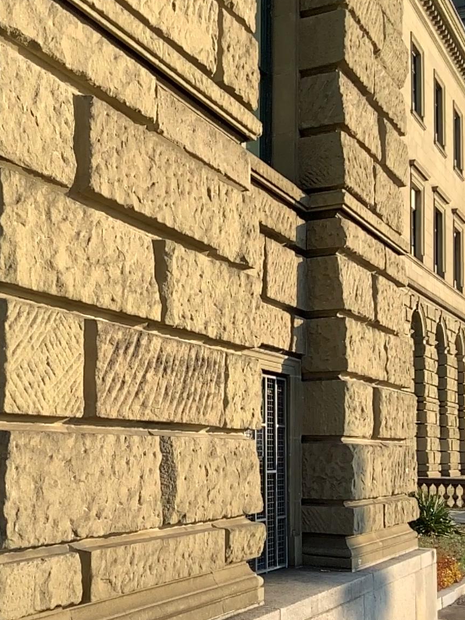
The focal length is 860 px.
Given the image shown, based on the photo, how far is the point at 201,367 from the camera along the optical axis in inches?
185

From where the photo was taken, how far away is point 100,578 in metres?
3.66

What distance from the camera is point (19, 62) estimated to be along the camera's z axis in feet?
11.5

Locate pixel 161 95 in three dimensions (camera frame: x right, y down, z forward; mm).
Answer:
(-377, -1122, 4617)

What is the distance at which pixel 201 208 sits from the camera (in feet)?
16.3

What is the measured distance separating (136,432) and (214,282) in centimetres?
129

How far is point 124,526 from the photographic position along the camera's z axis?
3851mm

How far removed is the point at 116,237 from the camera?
4.05 meters

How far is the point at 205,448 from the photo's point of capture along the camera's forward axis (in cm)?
463

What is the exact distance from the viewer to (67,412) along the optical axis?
3523mm

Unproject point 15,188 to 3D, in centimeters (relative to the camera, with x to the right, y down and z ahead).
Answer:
(-85, -47, 338)

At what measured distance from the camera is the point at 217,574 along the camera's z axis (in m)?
4.62

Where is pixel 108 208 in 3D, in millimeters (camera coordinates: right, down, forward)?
(-573, -464, 4004)
